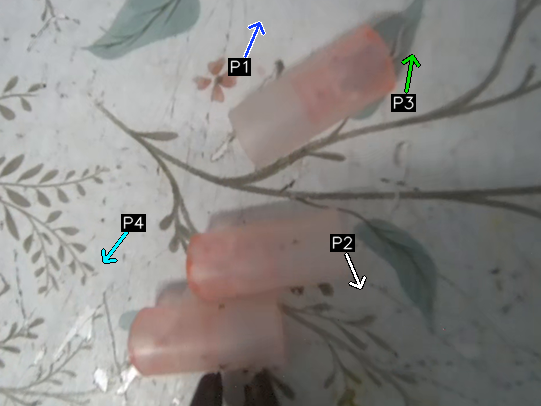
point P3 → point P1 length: 0.038 m
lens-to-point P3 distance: 0.092 m
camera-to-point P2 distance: 0.097 m
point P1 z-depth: 0.097 m
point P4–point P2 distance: 0.068 m
